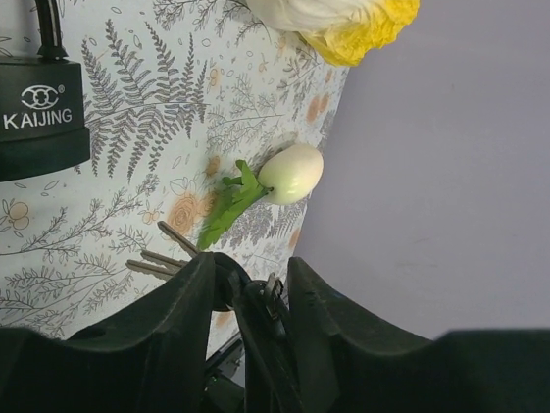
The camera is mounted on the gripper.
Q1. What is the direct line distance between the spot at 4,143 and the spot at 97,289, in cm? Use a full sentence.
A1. The spot at 4,143 and the spot at 97,289 are 14.8 cm apart.

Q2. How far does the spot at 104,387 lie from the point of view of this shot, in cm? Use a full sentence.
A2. By my estimate, the spot at 104,387 is 4.6 cm from the camera.

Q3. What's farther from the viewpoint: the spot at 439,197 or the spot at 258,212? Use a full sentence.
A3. Of the spot at 439,197 and the spot at 258,212, the more remote from the camera is the spot at 439,197.

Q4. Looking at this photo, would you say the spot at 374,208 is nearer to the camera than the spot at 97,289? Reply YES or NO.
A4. NO

